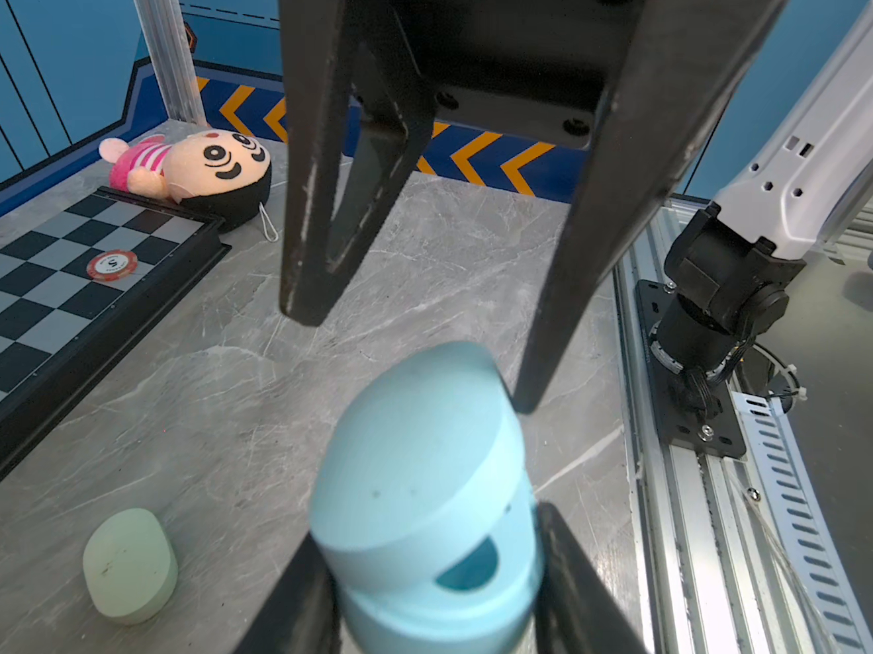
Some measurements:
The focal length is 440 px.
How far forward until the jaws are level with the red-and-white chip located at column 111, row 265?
12.4 inches.
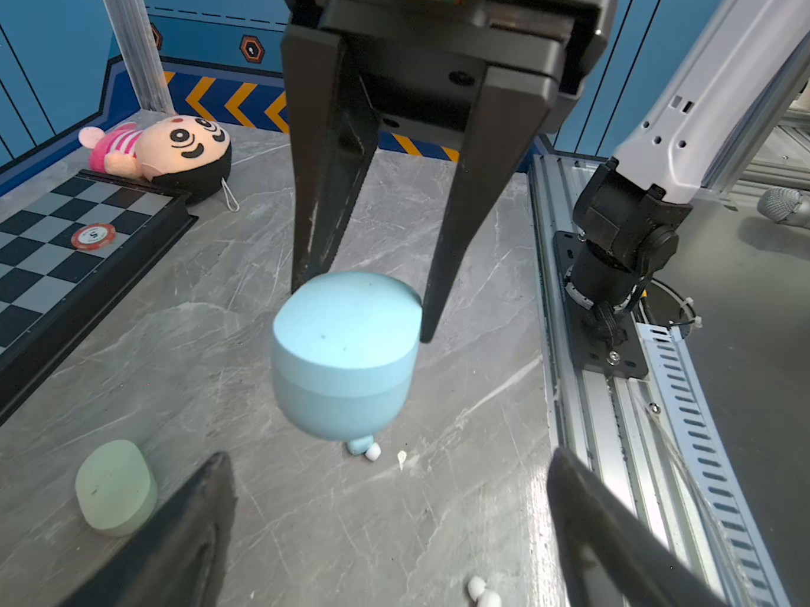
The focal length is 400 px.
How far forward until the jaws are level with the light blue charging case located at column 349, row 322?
0.9 inches.
